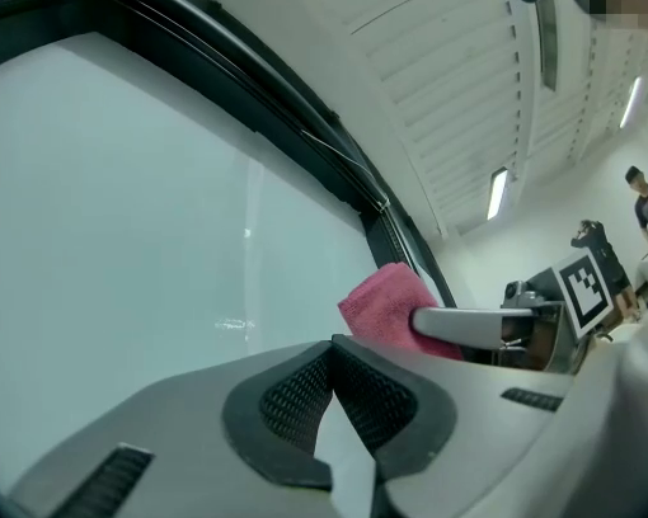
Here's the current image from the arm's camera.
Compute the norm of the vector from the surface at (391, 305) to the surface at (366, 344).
0.085 metres

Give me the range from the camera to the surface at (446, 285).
1.955 metres

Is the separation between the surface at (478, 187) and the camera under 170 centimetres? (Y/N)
N

